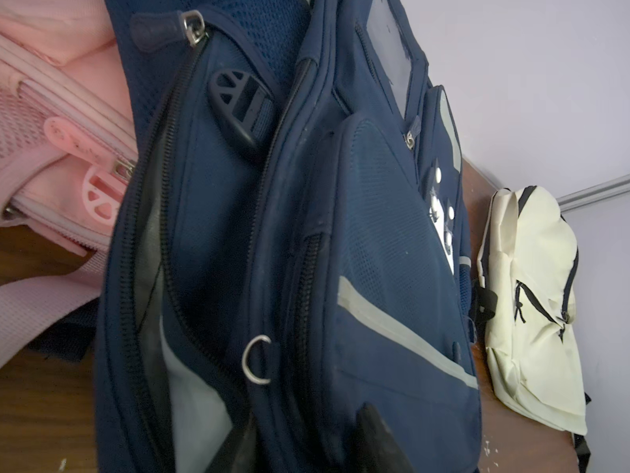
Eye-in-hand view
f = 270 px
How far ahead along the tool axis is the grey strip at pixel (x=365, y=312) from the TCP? 0.9 inches
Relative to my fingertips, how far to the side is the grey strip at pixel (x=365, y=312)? right 1.0 inches
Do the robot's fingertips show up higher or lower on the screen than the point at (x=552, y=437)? higher
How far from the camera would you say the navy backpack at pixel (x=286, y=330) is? 3.2 inches
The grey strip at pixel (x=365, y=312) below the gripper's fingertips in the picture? no
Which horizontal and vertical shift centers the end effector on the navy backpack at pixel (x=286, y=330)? left 0.2 inches, up 1.2 inches
